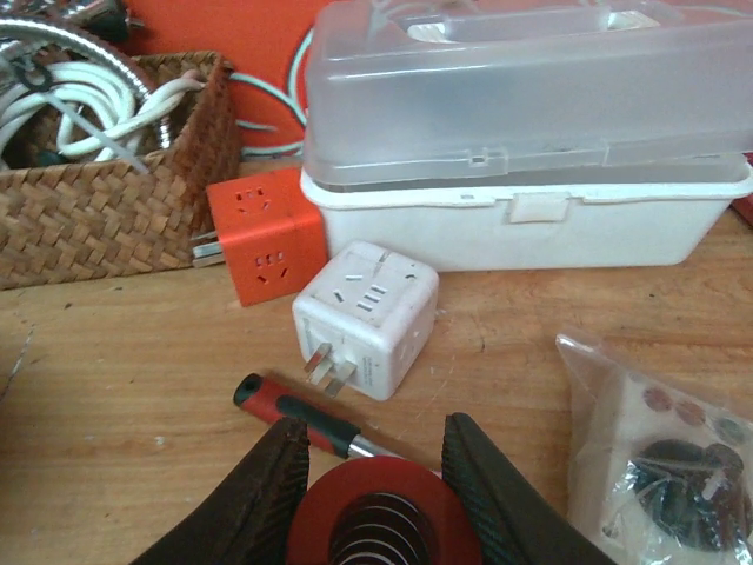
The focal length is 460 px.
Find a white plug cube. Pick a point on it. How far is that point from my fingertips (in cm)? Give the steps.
Where the fingertips would meet: at (377, 437), depth: about 9.6 cm
White plug cube: at (365, 314), depth: about 21.4 cm
Ahead = object depth - fingertip depth = 21.4 - 9.6 = 11.8 cm
Right of the fingertips: about -0.4 cm
Down from the fingertips: about -1.7 cm
Straight-line distance = sqrt(ahead^2 + right^2 + down^2) = sqrt(11.8^2 + (-0.4)^2 + (-1.7)^2) = 11.9 cm
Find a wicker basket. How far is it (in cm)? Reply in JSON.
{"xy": [90, 220], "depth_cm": 26.5}
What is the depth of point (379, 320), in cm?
21.2
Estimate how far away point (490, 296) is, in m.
0.297
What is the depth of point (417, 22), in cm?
25.9
